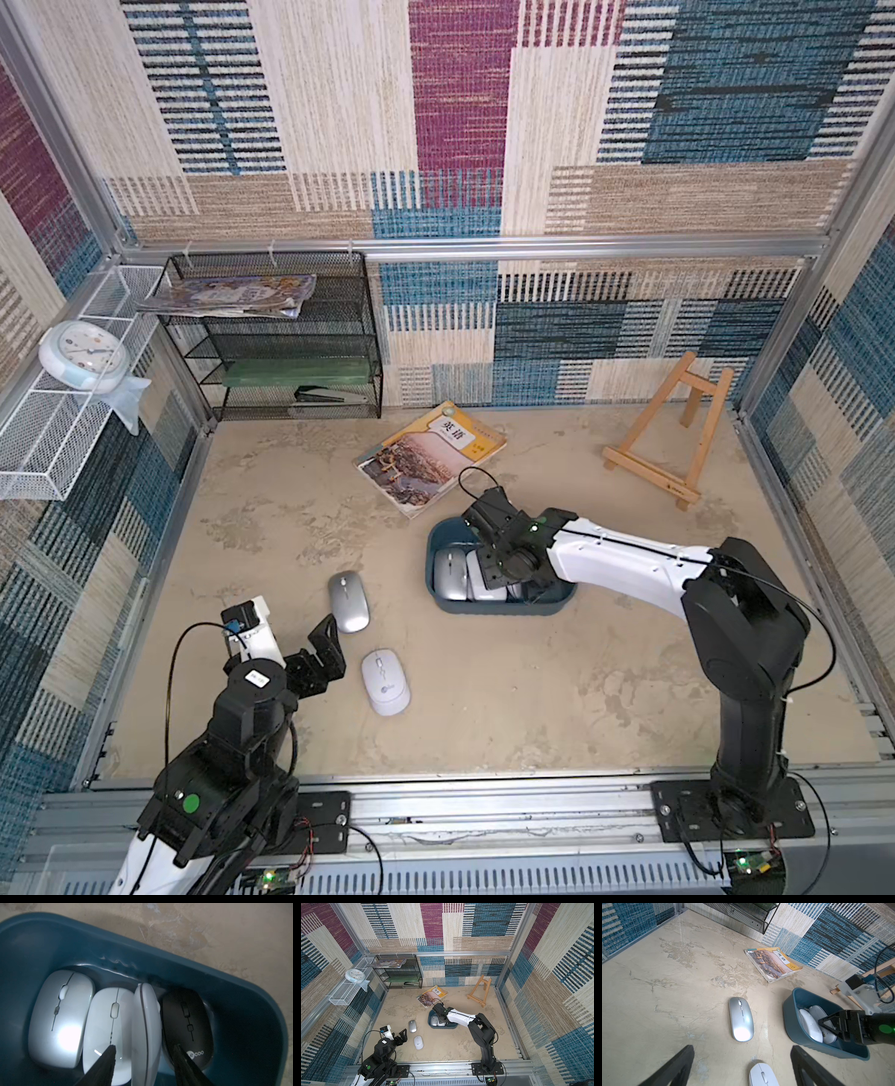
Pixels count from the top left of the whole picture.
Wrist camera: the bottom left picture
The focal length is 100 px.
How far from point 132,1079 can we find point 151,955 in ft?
0.353

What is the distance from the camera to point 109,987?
0.123 meters

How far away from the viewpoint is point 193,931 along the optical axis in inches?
5.86

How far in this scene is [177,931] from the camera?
0.482ft

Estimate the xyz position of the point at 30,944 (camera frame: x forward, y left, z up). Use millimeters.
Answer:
(87, 97, 39)

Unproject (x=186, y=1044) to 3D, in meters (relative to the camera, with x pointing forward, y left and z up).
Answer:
(0.114, -0.046, -0.053)

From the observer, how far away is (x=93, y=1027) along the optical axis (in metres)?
0.109

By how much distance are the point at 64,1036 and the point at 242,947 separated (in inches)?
10.27

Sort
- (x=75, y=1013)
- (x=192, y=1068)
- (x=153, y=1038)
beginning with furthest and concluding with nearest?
(x=75, y=1013) → (x=153, y=1038) → (x=192, y=1068)

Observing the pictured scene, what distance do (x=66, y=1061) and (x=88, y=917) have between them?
6.64 inches

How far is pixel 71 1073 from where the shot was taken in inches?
4.98

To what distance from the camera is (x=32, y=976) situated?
104 mm

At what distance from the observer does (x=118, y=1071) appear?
0.111 meters

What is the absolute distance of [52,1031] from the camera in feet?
0.359

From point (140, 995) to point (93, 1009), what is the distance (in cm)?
5.8

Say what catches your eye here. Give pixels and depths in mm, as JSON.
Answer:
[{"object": "black mouse", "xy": [186, 1017], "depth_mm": 120}, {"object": "flat white mouse", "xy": [109, 1023], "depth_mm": 111}, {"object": "storage box", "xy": [237, 1001], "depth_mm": 103}]

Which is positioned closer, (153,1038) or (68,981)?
(153,1038)
